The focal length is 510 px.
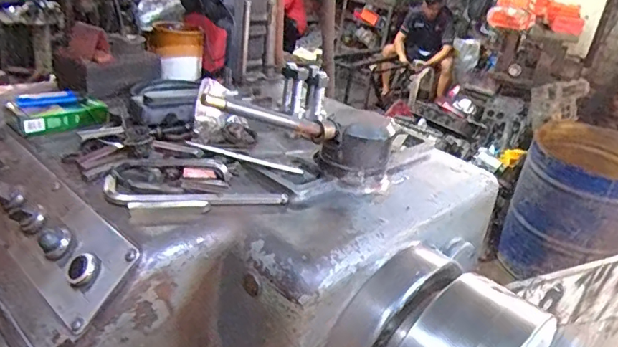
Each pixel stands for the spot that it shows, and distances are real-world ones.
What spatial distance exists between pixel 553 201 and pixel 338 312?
2378mm

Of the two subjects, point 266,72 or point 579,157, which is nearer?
point 266,72

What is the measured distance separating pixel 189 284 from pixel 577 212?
7.880ft

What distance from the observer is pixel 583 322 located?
112.6 cm

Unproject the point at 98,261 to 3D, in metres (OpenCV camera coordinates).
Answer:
(-0.183, 0.076, 0.447)

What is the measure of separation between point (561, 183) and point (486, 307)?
2.289 metres

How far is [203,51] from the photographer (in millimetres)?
835

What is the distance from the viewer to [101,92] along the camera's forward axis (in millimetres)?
704

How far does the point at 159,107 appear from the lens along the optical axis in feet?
1.987

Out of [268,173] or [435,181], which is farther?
[435,181]

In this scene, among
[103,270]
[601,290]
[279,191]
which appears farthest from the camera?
[601,290]

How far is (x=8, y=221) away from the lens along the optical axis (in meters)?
0.507

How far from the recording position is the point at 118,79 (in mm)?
724

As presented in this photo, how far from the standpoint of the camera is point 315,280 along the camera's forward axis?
450mm

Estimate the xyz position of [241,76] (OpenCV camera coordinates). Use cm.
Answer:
(-10.8, -15.6, 82.5)

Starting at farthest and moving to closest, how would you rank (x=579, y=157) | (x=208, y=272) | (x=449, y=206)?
(x=579, y=157) > (x=449, y=206) > (x=208, y=272)

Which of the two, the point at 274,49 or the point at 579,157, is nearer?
the point at 274,49

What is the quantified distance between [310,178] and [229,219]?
0.118 metres

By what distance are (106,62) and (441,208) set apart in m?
0.494

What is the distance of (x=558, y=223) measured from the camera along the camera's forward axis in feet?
8.343

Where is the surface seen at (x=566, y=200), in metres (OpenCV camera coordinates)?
(1.243, 0.130, 2.483)

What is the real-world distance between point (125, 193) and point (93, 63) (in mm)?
295

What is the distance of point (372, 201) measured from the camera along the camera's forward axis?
0.571 metres
